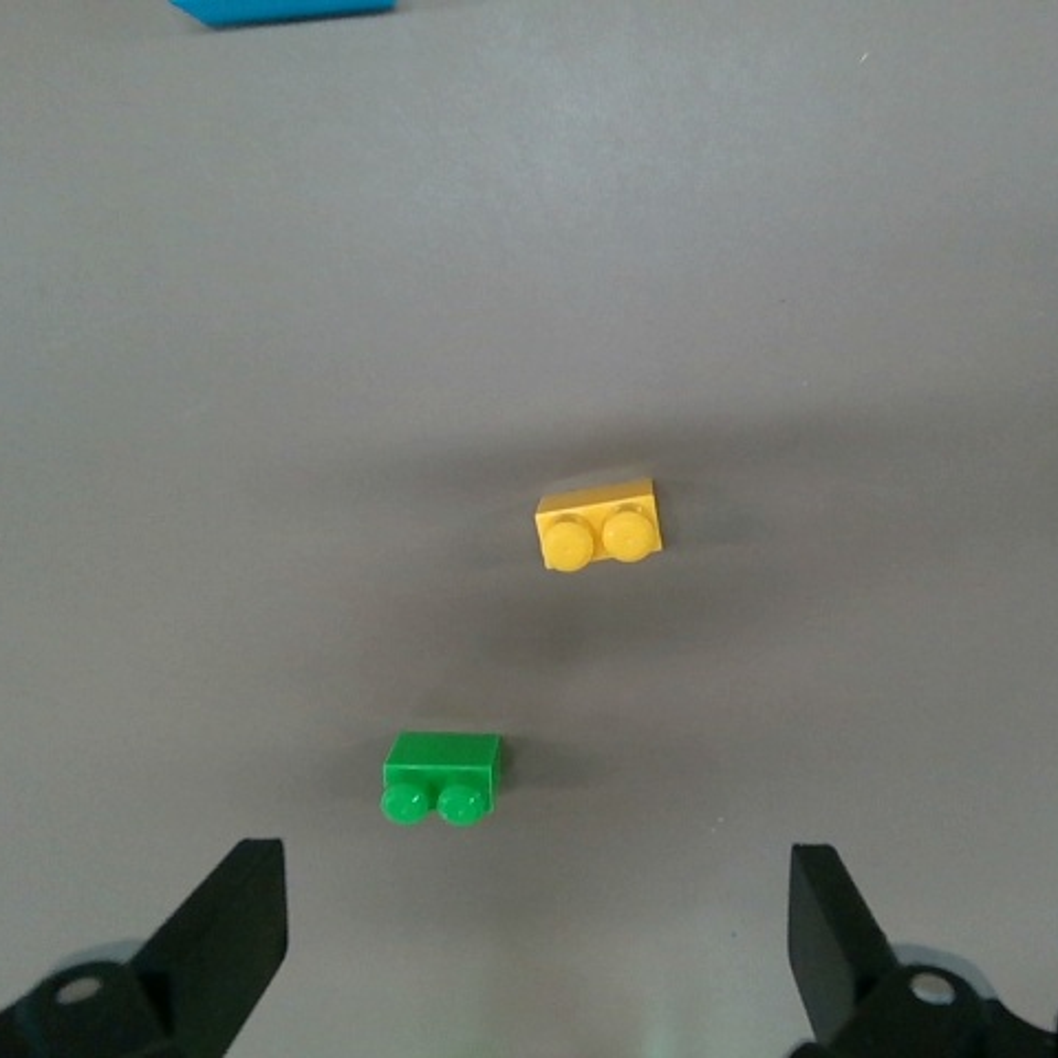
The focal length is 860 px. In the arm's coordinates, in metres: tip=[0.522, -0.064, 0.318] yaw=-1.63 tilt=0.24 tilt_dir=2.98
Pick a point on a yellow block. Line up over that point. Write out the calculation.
Yellow block: pixel (600, 523)
Where the gripper would land: (590, 460)
Error right in the picture ~ 0.006 m
Error up in the picture ~ -0.024 m
Picture right, in the arm's axes = (cos(yaw), sin(yaw)) = (cos(-1.63), sin(-1.63)) = (-0.059, -0.998)
Picture up, in the arm's axes = (-sin(yaw), cos(yaw)) = (0.998, -0.059)
Move = error right * picture right + error up * picture up = 0.006 * (-0.059, -0.998) + (-0.024) * (0.998, -0.059) = (-0.024, -0.005) m
Target = tip + move = (0.522, -0.064) + (-0.024, -0.005) = (0.498, -0.069) m
Distance to move = sqrt((-0.024)**2 + (-0.005)**2) = 0.025 m
Lined up already (within 0.02 m)? 0.025 >= 0.02, so no
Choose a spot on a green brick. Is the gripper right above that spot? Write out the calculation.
Green brick: pixel (435, 770)
Where the gripper would land: (590, 460)
Error right in the picture ~ -0.091 m
Error up in the picture ~ -0.171 m
Picture right, in the arm's axes = (cos(yaw), sin(yaw)) = (cos(-1.63), sin(-1.63)) = (-0.059, -0.998)
Picture up, in the arm's axes = (-sin(yaw), cos(yaw)) = (0.998, -0.059)
Move = error right * picture right + error up * picture up = -0.091 * (-0.059, -0.998) + (-0.171) * (0.998, -0.059) = (-0.165, 0.101) m
Target = tip + move = (0.522, -0.064) + (-0.165, 0.101) = (0.357, 0.037) m
Distance to move = sqrt((-0.165)**2 + 0.101**2) = 0.193 m
Lined up (within 0.02 m)? 0.193 >= 0.02, so no
